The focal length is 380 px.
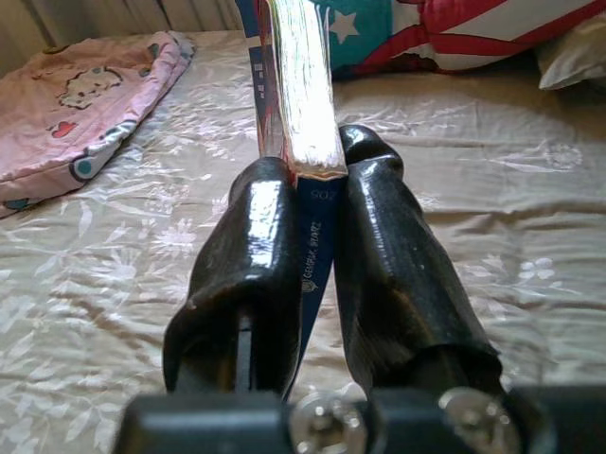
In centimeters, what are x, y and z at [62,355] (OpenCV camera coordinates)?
(-29.8, 16.5, 47.1)

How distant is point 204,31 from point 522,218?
114.7 cm

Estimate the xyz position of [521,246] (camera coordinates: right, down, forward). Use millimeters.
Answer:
(291, 31, 497)

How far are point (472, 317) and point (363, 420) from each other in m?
0.04

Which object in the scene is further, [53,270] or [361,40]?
[361,40]

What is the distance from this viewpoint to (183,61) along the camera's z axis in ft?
3.35

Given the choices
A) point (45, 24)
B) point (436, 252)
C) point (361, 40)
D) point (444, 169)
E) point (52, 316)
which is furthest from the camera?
point (45, 24)

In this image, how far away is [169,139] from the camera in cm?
81.0

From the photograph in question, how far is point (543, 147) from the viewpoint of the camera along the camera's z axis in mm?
616

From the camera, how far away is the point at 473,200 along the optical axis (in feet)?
1.84

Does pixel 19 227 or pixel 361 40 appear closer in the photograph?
pixel 19 227

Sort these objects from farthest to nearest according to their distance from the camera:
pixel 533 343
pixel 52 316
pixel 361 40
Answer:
pixel 361 40 > pixel 52 316 > pixel 533 343

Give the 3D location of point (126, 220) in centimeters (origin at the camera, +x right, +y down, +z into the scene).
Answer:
(-29.8, -0.4, 64.5)

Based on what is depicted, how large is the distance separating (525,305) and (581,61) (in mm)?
424

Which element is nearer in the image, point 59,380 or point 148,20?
point 59,380

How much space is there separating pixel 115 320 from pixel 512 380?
0.47 m

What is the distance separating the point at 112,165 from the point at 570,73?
844mm

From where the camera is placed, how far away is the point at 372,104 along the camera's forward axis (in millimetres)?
781

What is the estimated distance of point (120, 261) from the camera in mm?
577

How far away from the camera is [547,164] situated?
1.931ft

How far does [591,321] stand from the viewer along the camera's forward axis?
0.41m

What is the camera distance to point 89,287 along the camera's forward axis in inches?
21.54

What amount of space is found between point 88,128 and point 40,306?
0.46 m
